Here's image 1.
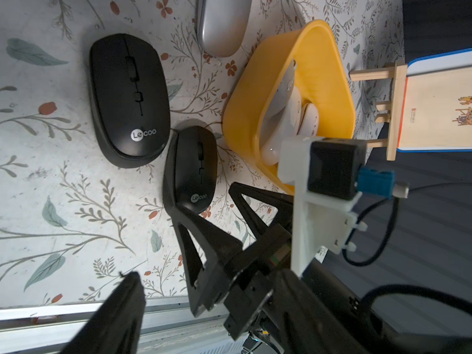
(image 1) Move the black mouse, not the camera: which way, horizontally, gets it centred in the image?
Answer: right
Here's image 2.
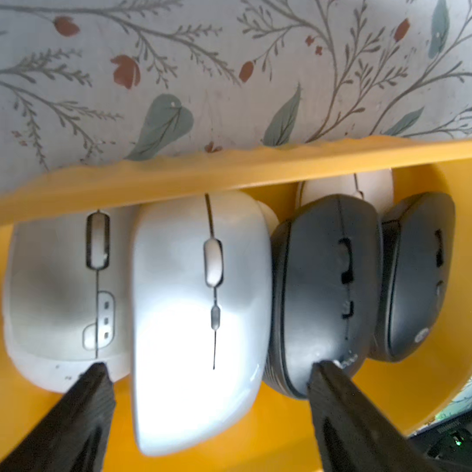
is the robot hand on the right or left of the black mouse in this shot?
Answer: left
